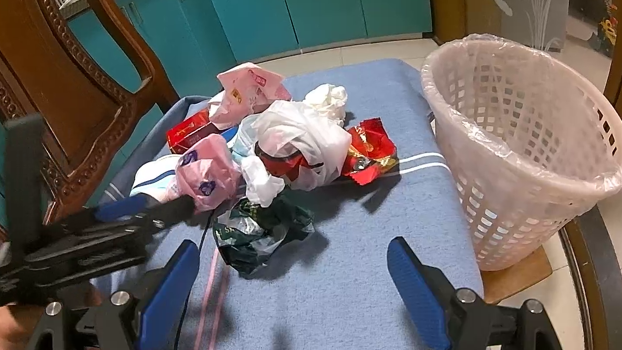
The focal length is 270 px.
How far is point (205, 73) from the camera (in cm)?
127.0
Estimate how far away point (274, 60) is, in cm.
159.5
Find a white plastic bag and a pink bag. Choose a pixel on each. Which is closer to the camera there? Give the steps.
White plastic bag: pixel (290, 127), depth ≈ 18.9 cm
Pink bag: pixel (207, 175), depth ≈ 22.4 cm
Comparison: 18.9 < 22.4
Answer: white plastic bag
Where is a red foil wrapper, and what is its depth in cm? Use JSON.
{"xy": [372, 151], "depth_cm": 22.1}
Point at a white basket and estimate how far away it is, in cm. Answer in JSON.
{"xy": [496, 127], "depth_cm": 35.2}
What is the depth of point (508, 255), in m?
0.25
